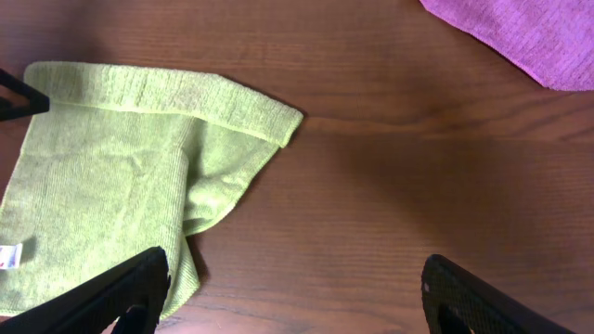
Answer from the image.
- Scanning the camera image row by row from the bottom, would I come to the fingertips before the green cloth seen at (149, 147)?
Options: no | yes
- yes
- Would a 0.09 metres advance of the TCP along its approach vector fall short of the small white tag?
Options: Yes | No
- Yes
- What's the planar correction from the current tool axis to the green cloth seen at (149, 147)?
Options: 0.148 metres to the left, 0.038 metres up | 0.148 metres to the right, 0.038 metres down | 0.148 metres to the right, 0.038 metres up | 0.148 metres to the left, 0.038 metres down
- 0.148 metres to the left, 0.038 metres down
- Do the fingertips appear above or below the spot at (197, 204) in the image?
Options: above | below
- below
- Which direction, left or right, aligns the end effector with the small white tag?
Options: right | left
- left
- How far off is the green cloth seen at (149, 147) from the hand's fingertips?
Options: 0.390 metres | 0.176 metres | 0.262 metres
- 0.262 metres
